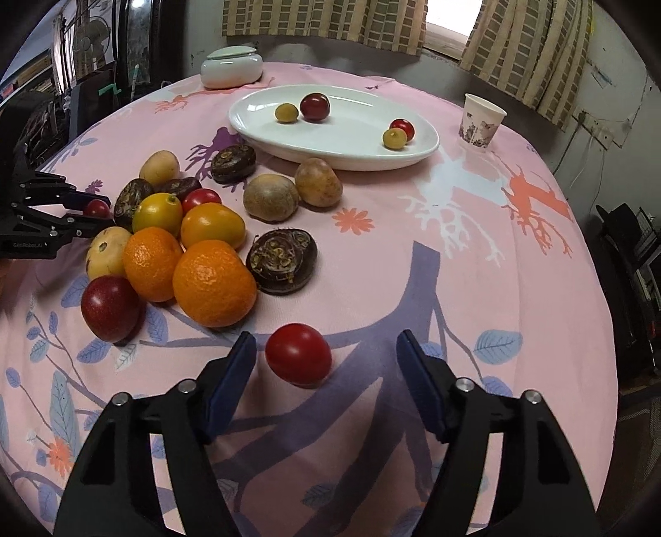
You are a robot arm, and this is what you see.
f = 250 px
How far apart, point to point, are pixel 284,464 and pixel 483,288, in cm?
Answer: 18 centimeters
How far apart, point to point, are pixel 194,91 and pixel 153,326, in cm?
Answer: 53 centimeters
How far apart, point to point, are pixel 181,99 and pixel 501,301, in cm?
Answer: 58 centimeters
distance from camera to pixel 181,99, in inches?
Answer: 14 inches
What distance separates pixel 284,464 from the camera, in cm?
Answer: 9 centimeters
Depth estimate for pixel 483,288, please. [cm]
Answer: 17 centimeters
